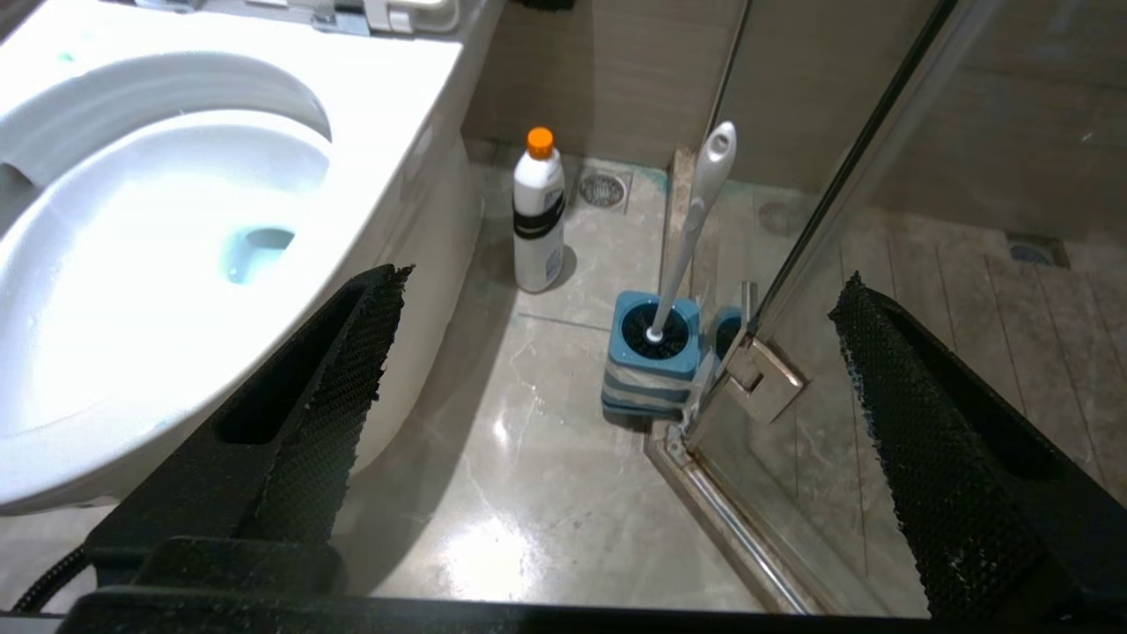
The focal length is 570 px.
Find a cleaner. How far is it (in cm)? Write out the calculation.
Location: (538, 177)
Edges: (513, 209), (563, 209)
Apparent span = 563 - 513 = 50 px
Real span ≈ 6.6 cm
Distance from the camera = focal length * real span / apparent span = 570 * 6.6 / 50 = 75.2 cm
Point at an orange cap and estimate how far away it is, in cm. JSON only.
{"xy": [538, 135], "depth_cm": 68.1}
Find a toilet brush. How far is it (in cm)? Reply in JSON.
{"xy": [655, 328], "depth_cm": 63.6}
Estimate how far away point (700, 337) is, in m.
0.618
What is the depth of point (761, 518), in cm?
59.0
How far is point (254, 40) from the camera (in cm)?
52.3
